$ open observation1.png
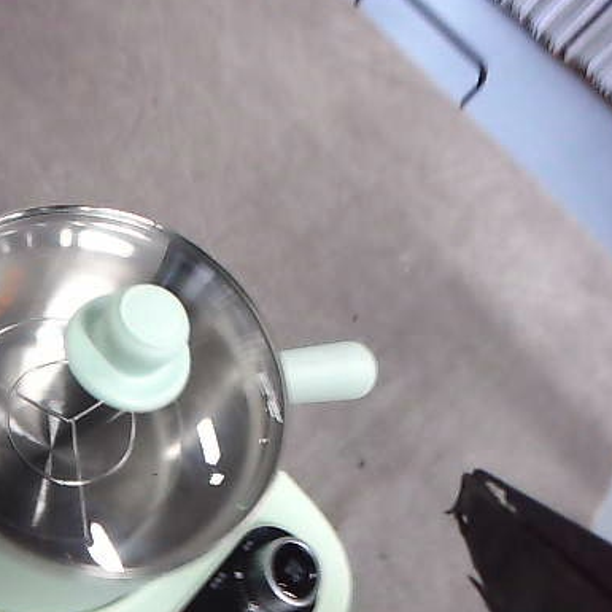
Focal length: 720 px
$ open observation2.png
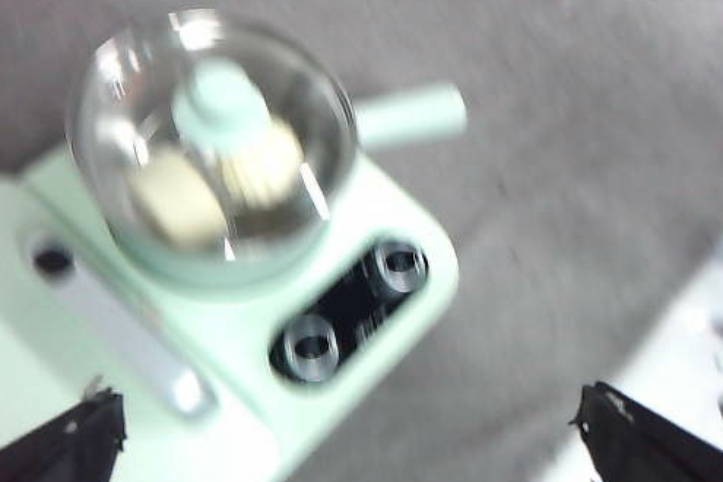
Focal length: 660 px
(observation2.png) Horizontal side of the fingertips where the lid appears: left
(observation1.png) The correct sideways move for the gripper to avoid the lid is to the right.
